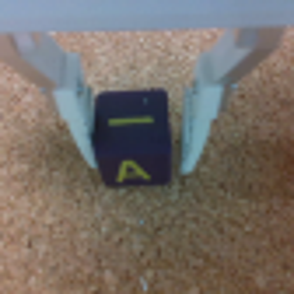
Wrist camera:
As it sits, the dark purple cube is 3.7cm tall.
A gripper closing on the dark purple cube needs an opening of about 3.1cm.
